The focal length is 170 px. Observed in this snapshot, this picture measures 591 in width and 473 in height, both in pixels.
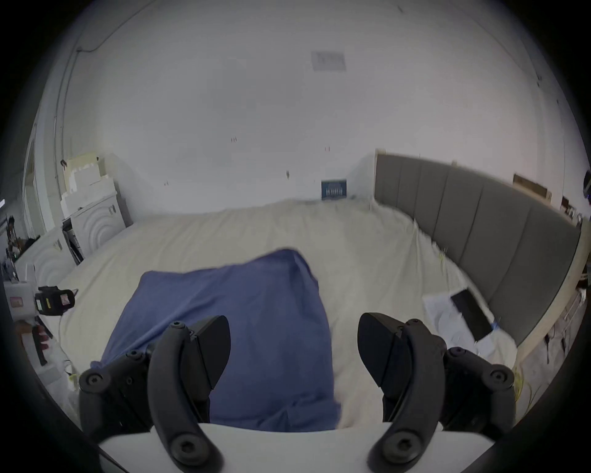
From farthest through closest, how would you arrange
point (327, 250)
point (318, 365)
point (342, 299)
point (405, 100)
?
point (405, 100) > point (327, 250) > point (342, 299) > point (318, 365)

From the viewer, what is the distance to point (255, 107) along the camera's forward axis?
91.1cm

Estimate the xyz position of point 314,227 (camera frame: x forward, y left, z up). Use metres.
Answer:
(0.734, -0.077, 0.039)

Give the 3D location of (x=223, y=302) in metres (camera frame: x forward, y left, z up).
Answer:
(0.411, 0.190, -0.170)

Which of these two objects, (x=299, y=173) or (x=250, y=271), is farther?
(x=299, y=173)

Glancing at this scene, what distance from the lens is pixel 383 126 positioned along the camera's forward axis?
37.54 inches

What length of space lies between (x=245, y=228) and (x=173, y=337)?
0.778 meters

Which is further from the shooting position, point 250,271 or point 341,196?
point 341,196

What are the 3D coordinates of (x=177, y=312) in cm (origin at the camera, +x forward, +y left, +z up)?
(36.2, 30.9, -19.7)

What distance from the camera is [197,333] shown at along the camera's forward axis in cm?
7.2

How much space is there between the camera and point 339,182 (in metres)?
1.151

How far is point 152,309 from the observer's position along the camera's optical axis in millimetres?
369

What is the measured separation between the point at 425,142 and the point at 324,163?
0.854 m

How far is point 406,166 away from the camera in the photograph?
2.163 ft

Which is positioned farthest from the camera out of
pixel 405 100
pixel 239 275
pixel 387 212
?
pixel 405 100

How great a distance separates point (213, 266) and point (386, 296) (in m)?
0.535

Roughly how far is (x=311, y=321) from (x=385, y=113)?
1.313 metres

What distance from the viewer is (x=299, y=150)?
3.462 feet

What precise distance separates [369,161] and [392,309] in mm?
1052

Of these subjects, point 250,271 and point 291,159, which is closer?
point 250,271

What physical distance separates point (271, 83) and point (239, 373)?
1.369m

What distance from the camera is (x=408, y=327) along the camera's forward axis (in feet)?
0.225

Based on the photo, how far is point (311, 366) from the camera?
0.260 meters
